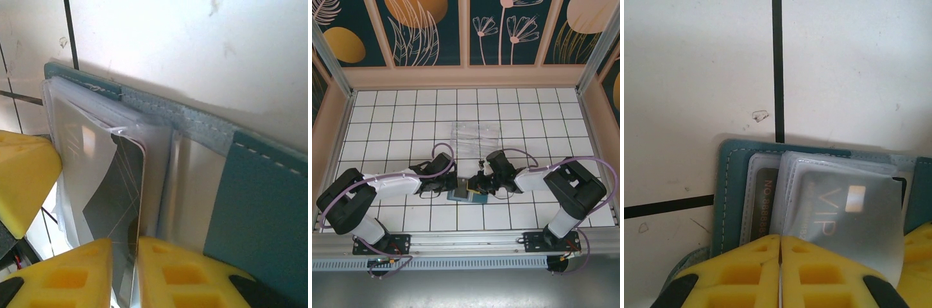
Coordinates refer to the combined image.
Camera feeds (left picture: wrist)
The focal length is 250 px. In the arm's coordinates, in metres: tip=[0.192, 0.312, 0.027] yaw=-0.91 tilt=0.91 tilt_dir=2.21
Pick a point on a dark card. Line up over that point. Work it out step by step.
Dark card: pixel (122, 199)
Where the gripper would land: (129, 247)
Gap right in the picture ≈ -0.004 m
Gap up in the picture ≈ 0.019 m
Picture right, in the arm's axes = (cos(yaw), sin(yaw)) = (cos(-0.91), sin(-0.91)) = (0.614, -0.790)
Picture up, in the arm's axes = (-sin(yaw), cos(yaw)) = (0.790, 0.614)
Move = gap right * picture right + gap up * picture up = -0.004 * (0.614, -0.790) + 0.019 * (0.790, 0.614) = (0.013, 0.015) m
Goal = tip + move = (0.192, 0.312) + (0.013, 0.015) = (0.205, 0.327) m
Length of the move = sqrt(0.013^2 + 0.015^2) = 0.01985 m
Lined up before the move (within 0.02 m)? 0.01985 < 0.02, so yes
